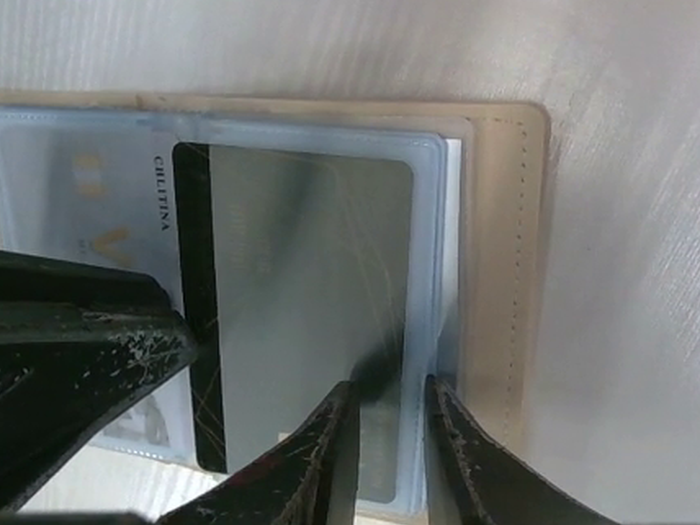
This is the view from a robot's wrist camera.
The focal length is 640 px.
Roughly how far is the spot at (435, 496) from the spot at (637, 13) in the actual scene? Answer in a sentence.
The spot at (435, 496) and the spot at (637, 13) are 9.8 cm apart.
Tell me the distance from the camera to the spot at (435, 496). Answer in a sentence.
Along the camera's viewing axis, the spot at (435, 496) is 12.2 cm out.
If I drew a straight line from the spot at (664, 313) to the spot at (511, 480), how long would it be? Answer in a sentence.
Between the spot at (664, 313) and the spot at (511, 480), the distance is 6.0 cm.
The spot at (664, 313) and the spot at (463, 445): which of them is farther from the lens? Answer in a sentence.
In this photo, of the spot at (664, 313) and the spot at (463, 445), the more distant one is the spot at (664, 313).
